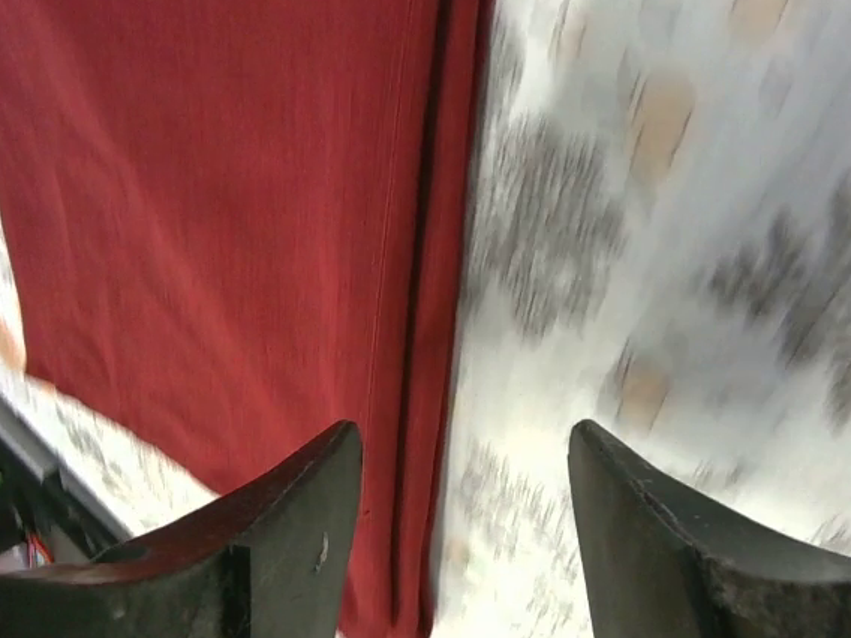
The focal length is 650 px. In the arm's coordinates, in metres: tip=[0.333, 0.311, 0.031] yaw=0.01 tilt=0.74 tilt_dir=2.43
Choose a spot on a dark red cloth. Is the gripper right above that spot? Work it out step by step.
Dark red cloth: pixel (225, 125)
Where the gripper would land: (522, 389)
Gap right in the picture ≈ -0.097 m
Gap up in the picture ≈ 0.063 m
Picture right, in the arm's axes = (cos(yaw), sin(yaw)) = (cos(0.01), sin(0.01)) = (1.000, 0.010)
Picture up, in the arm's axes = (-sin(yaw), cos(yaw)) = (-0.010, 1.000)
Move = gap right * picture right + gap up * picture up = -0.097 * (1.000, 0.010) + 0.063 * (-0.010, 1.000) = (-0.098, 0.062) m
New position = tip + move = (0.333, 0.311) + (-0.098, 0.062) = (0.235, 0.373) m
Distance to move = sqrt((-0.098)^2 + 0.062^2) = 0.116 m
Lined up (within 0.02 m)? 0.116 >= 0.02, so no
